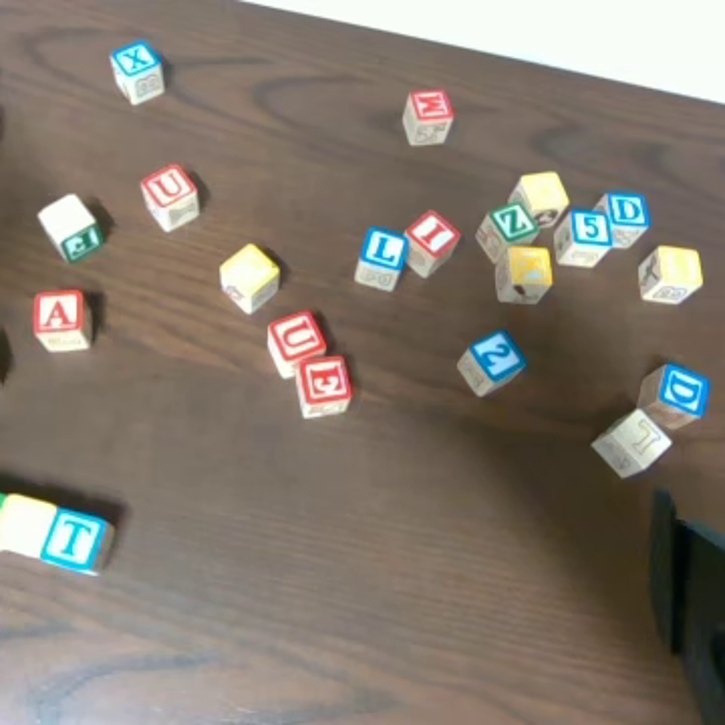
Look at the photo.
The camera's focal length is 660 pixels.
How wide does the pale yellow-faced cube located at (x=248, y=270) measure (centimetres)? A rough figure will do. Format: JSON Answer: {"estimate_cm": 4}
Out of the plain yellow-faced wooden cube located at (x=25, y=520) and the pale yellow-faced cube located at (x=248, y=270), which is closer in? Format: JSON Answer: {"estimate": "plain yellow-faced wooden cube"}
